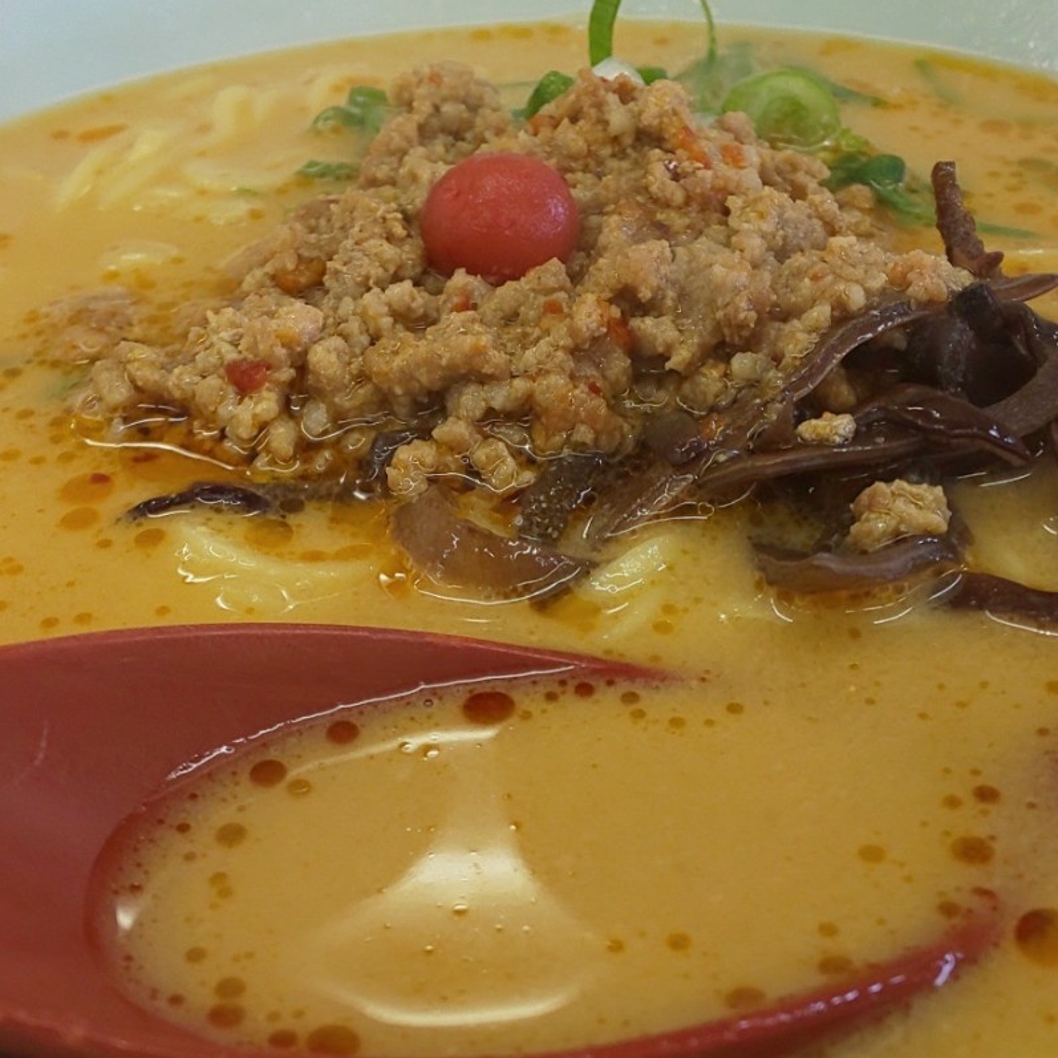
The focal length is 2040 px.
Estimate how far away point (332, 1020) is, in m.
0.164
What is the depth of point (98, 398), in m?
0.225
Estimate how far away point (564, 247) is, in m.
0.222
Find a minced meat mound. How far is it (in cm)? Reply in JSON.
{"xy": [529, 341], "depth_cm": 21.5}
